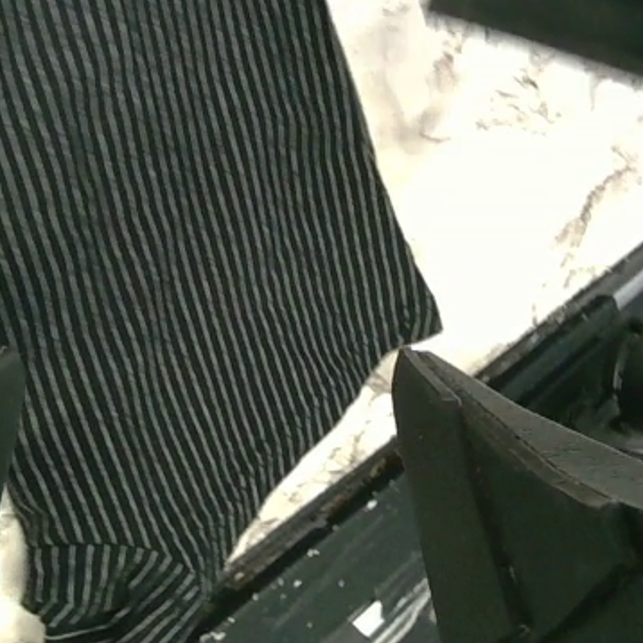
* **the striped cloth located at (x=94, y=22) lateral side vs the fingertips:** left
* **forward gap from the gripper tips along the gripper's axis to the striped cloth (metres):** 0.127
